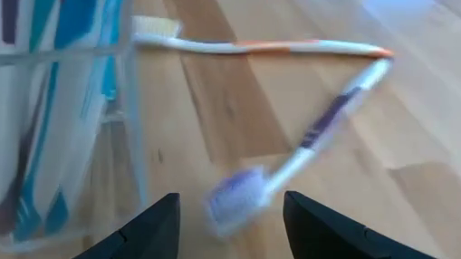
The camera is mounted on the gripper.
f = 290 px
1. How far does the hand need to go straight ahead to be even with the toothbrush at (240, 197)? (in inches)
Close to 0.5 in.
